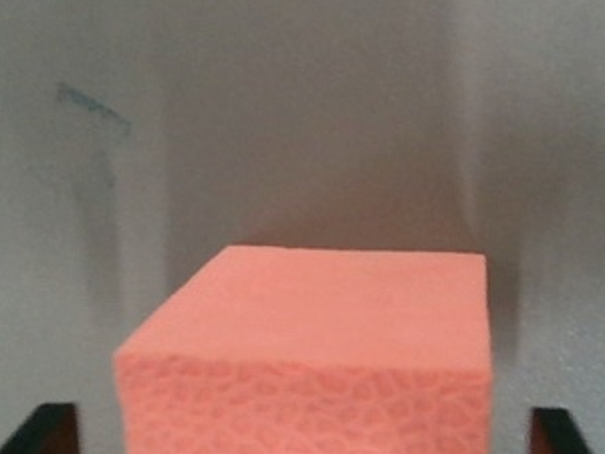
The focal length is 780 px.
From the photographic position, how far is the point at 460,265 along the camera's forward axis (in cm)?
16.5

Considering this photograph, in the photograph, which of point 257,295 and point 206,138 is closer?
point 257,295

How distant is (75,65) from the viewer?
7.09 inches

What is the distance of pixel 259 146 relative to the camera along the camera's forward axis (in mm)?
176

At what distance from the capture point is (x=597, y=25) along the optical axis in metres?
0.155

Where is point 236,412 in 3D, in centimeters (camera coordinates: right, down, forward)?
(-1.0, 2.8, 12.2)

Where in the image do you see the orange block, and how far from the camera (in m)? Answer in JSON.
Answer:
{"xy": [307, 452], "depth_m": 0.122}

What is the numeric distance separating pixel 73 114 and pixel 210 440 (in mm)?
92

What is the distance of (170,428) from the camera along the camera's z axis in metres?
0.125

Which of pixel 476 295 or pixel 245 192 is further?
pixel 245 192

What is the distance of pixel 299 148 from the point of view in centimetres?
17.4

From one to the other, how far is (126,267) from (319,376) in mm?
85

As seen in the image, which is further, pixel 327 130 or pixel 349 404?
pixel 327 130

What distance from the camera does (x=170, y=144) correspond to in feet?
0.591

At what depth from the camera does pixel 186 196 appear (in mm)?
182

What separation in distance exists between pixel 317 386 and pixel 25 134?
10.6cm

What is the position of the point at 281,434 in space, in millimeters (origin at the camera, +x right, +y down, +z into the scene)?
(-3, 31, 122)

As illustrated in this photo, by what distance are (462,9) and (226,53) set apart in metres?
0.053
